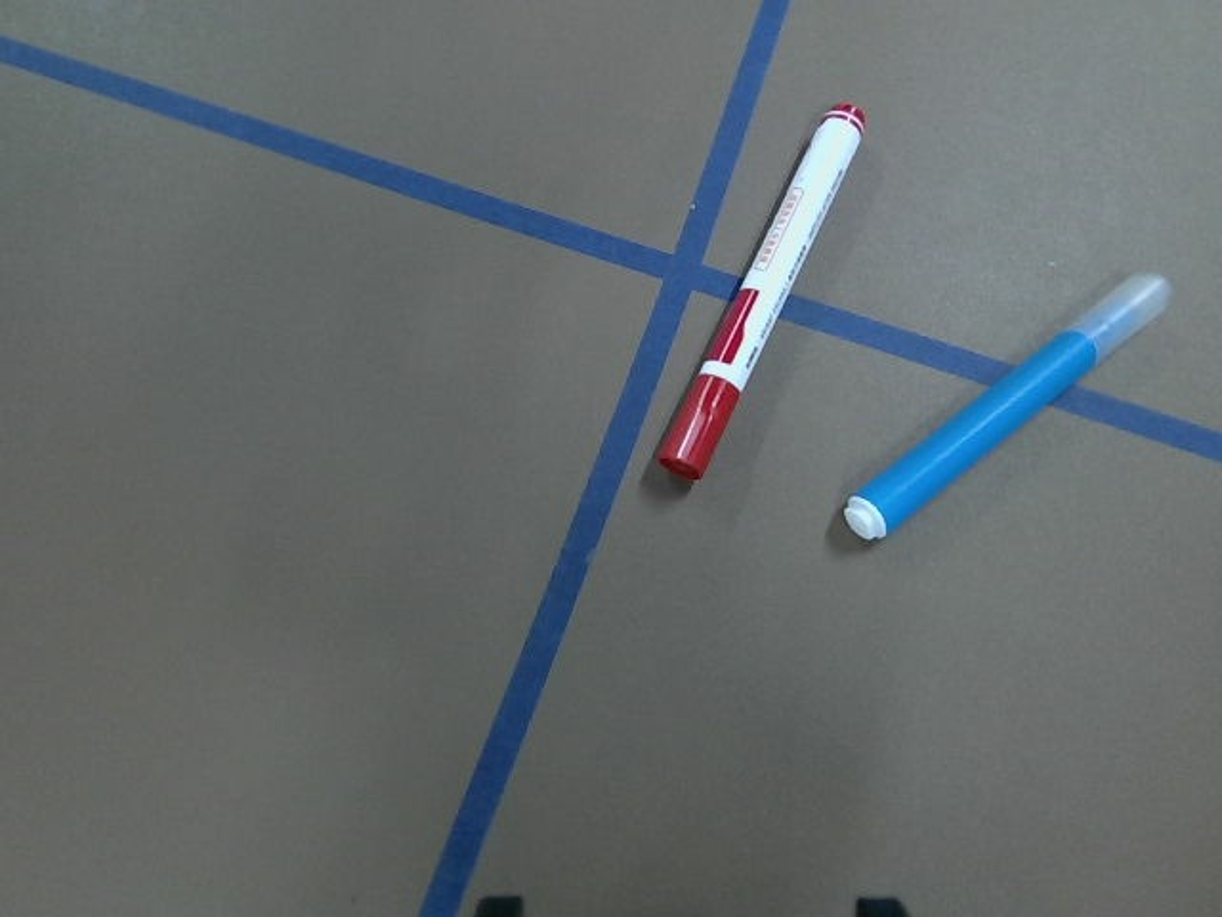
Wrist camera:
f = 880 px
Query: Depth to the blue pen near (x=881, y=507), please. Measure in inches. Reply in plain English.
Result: The range from the camera to the blue pen near (x=881, y=507) is 10.4in.
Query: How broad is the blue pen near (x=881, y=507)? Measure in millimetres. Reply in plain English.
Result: The blue pen near (x=881, y=507) measures 15mm across.
